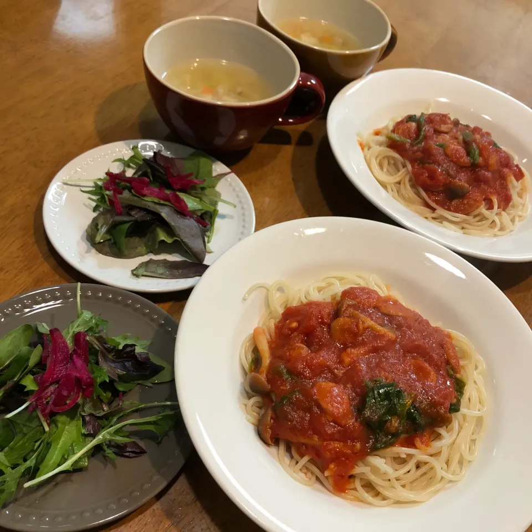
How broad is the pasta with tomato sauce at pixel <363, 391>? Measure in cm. approx. 17.2 cm
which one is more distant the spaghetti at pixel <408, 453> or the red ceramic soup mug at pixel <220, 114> the red ceramic soup mug
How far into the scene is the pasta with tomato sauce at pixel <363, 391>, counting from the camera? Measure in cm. approx. 43.1 cm
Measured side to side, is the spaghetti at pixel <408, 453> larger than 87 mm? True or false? true
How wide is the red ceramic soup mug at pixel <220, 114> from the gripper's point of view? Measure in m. approx. 0.105 m
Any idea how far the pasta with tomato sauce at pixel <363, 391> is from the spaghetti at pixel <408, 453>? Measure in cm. approx. 5.4 cm
